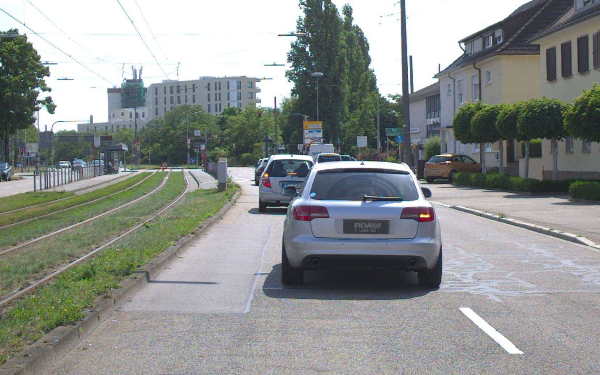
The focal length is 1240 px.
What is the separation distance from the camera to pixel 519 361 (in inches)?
366

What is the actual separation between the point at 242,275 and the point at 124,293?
3675mm

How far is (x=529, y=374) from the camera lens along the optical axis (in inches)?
347

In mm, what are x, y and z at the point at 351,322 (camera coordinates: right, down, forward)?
(473, 1224, 11316)

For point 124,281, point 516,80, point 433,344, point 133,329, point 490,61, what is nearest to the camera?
point 433,344

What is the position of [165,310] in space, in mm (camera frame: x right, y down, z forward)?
(-1315, 1200, 12135)

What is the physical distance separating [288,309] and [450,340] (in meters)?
2.37

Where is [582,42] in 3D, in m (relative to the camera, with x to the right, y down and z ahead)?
(11.71, -5.98, 51.25)

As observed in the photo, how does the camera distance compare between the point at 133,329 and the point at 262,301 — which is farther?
the point at 262,301

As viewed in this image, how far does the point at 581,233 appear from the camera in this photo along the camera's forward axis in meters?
23.3

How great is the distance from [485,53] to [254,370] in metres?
65.2

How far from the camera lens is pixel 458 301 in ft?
42.9

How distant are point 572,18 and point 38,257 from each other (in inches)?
1594

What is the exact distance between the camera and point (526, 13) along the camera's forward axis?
2692 inches

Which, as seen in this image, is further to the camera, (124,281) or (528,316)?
(124,281)

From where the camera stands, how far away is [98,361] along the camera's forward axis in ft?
30.2

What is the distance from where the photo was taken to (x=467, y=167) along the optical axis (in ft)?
215

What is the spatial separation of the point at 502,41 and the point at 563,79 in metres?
18.2

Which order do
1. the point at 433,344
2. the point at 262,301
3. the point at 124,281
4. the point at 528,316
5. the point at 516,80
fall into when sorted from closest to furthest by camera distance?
the point at 433,344 < the point at 528,316 < the point at 262,301 < the point at 124,281 < the point at 516,80

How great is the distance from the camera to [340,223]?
13189 mm

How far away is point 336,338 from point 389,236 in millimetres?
2939

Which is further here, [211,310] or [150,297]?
[150,297]

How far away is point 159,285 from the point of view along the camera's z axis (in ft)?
47.0
